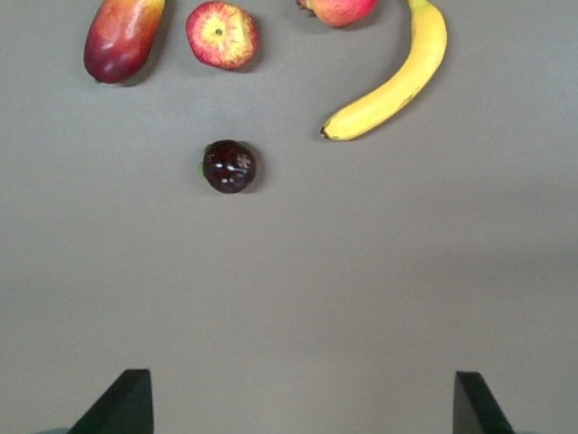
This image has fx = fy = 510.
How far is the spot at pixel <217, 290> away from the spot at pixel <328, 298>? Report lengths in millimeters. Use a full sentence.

A string stretched from the spot at pixel <217, 290> to the spot at pixel <328, 298> would measure 138 mm.

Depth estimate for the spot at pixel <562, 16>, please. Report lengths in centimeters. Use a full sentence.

In camera coordinates, the spot at pixel <562, 16> has a depth of 54.0 cm.

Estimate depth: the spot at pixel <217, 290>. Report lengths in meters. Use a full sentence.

The spot at pixel <217, 290> is at a depth of 0.648 m.

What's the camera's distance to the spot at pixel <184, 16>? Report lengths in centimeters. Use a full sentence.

Seen from the camera, the spot at pixel <184, 16> lies at a depth of 60.1 cm.

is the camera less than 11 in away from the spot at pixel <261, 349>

nope

